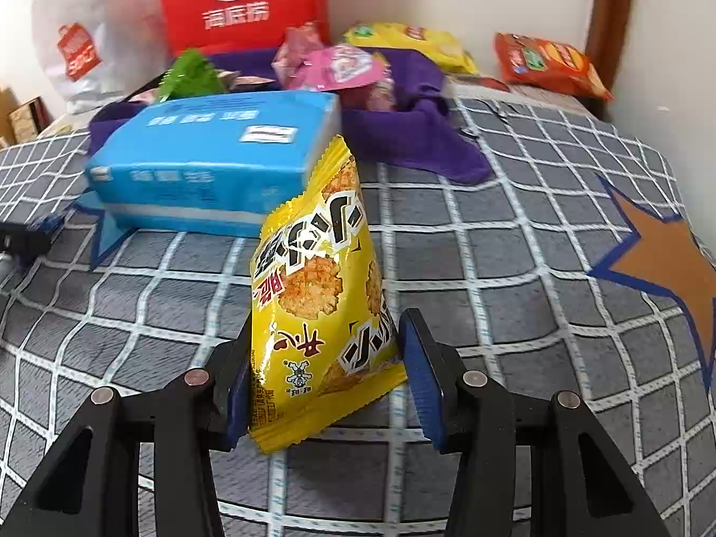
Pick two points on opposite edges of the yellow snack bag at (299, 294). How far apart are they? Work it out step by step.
Actual size ~ 4.0 cm
Edges: (252, 306), (380, 275)
Apparent size = sqrt((380 - 252)**2 + (306 - 275)**2) = 132 px
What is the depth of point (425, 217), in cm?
18.9
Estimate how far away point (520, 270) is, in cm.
15.6
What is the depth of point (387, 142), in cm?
21.8
